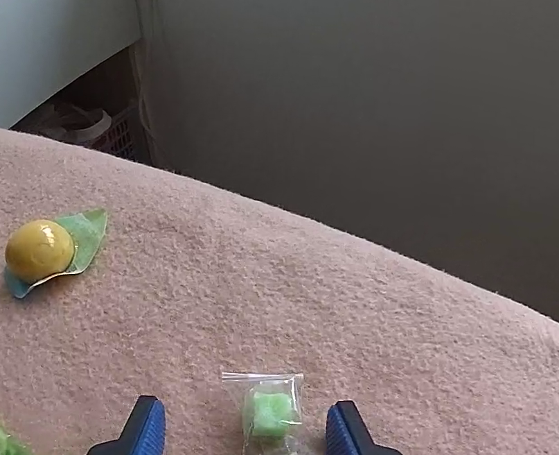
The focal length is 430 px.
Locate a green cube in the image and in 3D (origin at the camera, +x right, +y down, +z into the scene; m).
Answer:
(273, 431), at (-0.001, 0.057, 0.112)

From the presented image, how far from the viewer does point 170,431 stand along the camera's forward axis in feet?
0.385

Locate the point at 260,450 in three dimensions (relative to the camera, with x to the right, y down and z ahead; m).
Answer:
(-0.005, 0.066, 0.114)

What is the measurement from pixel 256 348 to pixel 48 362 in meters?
0.076

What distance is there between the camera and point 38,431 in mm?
113

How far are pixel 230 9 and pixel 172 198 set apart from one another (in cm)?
49.4

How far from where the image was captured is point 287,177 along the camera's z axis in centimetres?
74.3

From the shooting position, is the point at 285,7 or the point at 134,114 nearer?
the point at 285,7

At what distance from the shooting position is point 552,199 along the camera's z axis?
53.0 centimetres

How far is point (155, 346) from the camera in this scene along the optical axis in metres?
0.137

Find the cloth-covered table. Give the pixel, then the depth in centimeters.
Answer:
(446, 348), 14.0 centimeters

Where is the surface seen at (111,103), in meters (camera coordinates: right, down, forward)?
(-0.308, -0.244, 0.744)

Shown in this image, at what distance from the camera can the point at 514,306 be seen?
0.154m

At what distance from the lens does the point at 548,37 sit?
40.0cm

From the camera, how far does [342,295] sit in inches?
6.07

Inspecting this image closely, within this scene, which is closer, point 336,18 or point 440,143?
point 336,18

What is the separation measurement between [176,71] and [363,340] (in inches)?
26.21

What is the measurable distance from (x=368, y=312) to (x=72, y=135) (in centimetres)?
66.6

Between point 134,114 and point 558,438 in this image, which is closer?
point 558,438
